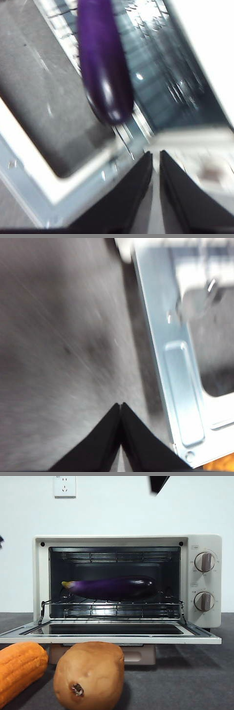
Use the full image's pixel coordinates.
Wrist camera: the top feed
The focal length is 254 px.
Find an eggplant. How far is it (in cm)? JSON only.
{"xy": [102, 53], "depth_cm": 24.3}
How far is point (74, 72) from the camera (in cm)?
35.0
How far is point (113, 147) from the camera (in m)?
0.368
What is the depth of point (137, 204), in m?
0.075
